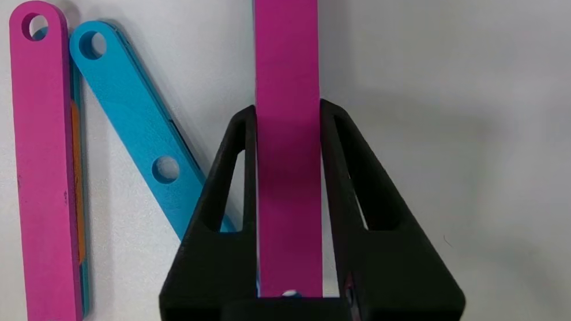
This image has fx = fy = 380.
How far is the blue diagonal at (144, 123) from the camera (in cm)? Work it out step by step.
Actual size ≈ 1.9 cm
Endpoints: (120, 138), (168, 110)
Size in the image = √((168 − 120)² + (138 − 110)²) = 56 px
Depth = focal length × actual size ÷ size in the image = 380 × 1.9 ÷ 56 = 12.9 cm
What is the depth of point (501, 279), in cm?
13.2
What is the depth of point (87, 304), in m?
0.147
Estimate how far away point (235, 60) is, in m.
0.135
